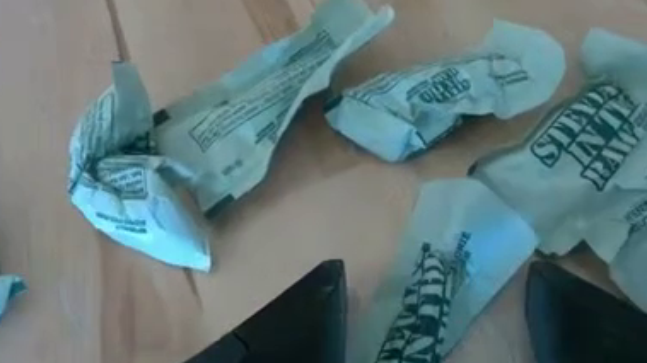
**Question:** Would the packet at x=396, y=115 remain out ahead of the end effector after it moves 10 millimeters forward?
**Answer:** Yes.

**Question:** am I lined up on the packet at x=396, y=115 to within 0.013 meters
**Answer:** No.

